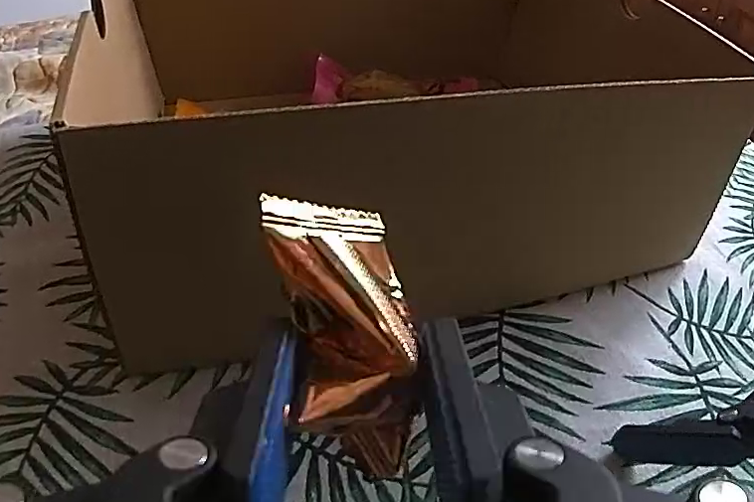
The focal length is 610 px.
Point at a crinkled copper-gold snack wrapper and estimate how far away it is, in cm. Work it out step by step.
Position in the image: (350, 311)
Endpoints: (305, 339), (412, 323)
Span in pixels = sqrt((412 - 305)**2 + (339 - 323)**2) = 108 px
Physical span ~ 2.1 cm
Distance from the camera = focal length * physical span / span in pixels = 610 * 2.1 / 108 = 11.9 cm
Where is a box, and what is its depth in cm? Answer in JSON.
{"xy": [588, 172], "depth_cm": 23.5}
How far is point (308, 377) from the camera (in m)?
0.113
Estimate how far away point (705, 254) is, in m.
0.324
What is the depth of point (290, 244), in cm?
12.1
